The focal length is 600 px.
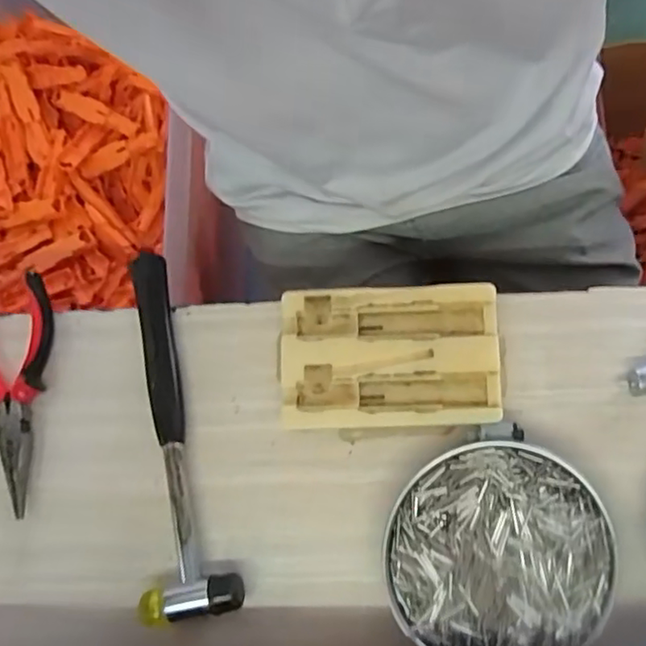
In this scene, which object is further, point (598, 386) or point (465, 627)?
point (598, 386)

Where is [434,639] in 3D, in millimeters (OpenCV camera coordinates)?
(64, 182, 325)

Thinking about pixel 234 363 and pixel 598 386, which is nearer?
pixel 598 386

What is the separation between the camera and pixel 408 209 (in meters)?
0.501

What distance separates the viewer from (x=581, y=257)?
1.707 ft

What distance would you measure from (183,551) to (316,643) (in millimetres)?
102

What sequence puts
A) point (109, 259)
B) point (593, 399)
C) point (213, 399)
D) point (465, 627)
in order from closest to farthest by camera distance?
point (465, 627) < point (593, 399) < point (213, 399) < point (109, 259)

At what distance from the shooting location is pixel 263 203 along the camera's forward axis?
0.517 metres

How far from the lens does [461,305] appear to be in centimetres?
38.8

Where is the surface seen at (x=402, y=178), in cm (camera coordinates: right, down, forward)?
(6.3, -10.9, 47.4)

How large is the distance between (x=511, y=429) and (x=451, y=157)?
0.743ft

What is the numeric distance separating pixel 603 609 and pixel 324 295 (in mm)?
254

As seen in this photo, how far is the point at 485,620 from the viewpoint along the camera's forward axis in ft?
1.062

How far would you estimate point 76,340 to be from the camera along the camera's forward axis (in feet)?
1.454

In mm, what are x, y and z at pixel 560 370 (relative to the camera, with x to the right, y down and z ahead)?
(154, 31, 375)

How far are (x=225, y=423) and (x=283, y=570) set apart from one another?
4.05 inches

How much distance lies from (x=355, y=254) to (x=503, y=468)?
0.799 feet

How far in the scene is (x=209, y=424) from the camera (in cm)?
40.5

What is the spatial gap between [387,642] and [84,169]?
602 mm

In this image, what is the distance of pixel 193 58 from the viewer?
32.5 cm

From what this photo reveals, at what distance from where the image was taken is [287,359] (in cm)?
39.1

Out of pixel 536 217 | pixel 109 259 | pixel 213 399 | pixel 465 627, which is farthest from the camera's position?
pixel 109 259

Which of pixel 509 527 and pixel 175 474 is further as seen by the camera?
pixel 175 474
